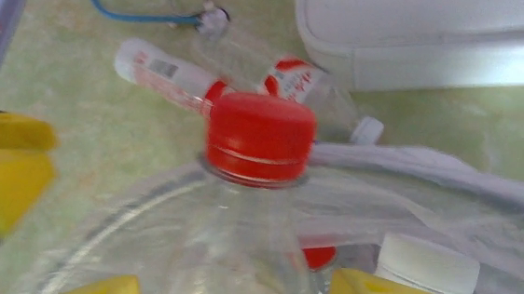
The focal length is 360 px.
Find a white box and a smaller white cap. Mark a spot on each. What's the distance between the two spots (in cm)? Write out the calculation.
White box: pixel (415, 5), depth ≈ 30.7 cm
Smaller white cap: pixel (369, 128), depth ≈ 34.0 cm
Gap across the image ≈ 10.8 cm
Depth gap = 34.0 - 30.7 = 3.3 cm
Straight-line distance = √(gap across the image² + depth gap²) = √(10.8² + 3.3²) = 11.3 cm
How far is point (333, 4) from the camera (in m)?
0.332
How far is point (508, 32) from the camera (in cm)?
28.0
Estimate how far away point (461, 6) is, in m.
0.294
